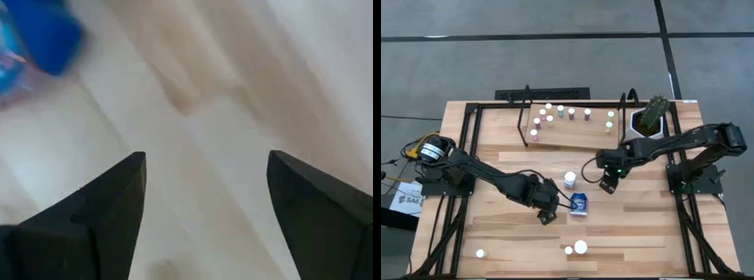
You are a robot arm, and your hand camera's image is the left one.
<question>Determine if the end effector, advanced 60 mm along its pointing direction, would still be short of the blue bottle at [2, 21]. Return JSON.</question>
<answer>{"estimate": true}</answer>
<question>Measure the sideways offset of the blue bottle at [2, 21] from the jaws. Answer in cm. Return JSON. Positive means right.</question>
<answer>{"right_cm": -11.0}</answer>
